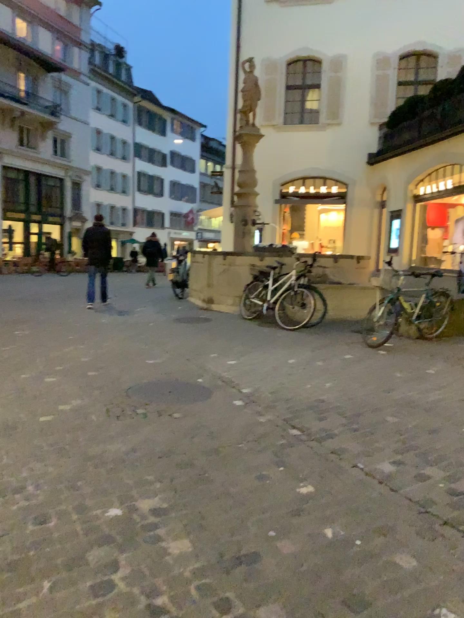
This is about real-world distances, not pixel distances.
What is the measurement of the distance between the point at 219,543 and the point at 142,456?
3.27 ft

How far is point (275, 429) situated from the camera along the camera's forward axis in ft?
12.0

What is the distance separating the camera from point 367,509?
101 inches

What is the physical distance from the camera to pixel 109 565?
2029mm

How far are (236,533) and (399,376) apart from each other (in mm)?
3148

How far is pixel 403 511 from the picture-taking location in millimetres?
2559

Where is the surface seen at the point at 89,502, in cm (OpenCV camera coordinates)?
(-69, 98, 250)

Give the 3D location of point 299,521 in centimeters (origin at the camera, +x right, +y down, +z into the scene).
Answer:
(33, 104, 243)

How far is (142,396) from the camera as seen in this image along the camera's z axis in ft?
14.1

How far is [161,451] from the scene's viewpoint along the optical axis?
3160mm

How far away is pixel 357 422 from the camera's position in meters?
3.83

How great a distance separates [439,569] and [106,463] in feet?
5.88

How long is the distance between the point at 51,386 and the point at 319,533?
112 inches

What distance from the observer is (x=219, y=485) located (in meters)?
2.76

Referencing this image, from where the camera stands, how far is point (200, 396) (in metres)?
4.38

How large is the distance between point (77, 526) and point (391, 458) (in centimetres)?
192

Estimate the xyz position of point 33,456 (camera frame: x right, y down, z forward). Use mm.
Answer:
(-1154, 903, 2994)
